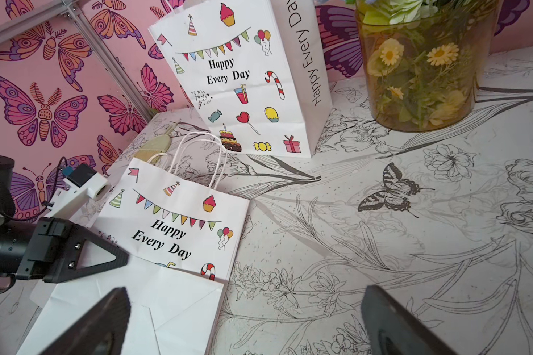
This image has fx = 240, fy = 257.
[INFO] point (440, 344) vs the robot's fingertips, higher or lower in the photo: lower
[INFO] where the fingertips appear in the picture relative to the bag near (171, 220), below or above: below
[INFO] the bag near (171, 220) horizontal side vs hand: left
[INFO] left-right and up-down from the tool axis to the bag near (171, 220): 114 mm left, 153 mm down
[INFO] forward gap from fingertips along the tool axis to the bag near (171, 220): 236 mm
